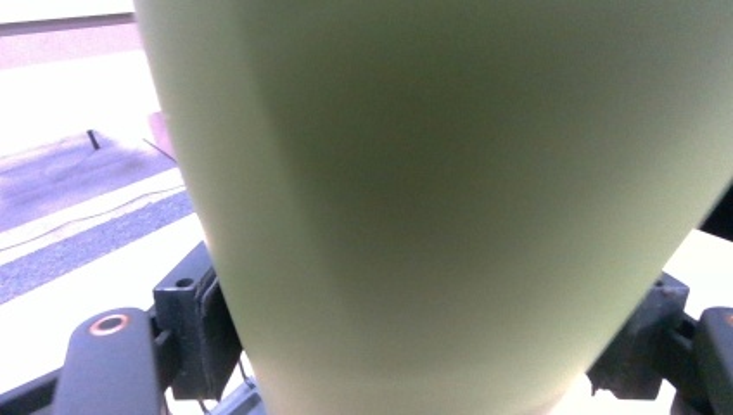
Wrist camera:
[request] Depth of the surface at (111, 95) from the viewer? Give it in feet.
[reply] 4.5 ft
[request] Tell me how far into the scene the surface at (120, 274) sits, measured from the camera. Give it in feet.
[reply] 1.2 ft
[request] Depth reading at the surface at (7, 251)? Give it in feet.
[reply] 4.3 ft
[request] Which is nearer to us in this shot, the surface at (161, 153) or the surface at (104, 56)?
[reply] The surface at (104, 56)
